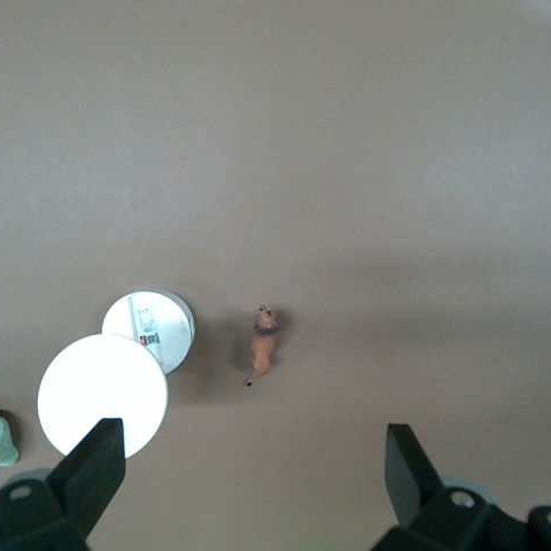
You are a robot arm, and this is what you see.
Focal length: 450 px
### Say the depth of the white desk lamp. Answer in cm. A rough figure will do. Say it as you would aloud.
forty-one centimetres

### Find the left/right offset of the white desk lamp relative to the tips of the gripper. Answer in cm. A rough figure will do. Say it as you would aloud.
sixteen centimetres to the left

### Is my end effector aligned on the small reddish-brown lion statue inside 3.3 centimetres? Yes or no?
no

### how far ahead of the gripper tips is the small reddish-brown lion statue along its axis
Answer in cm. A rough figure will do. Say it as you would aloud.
forty centimetres

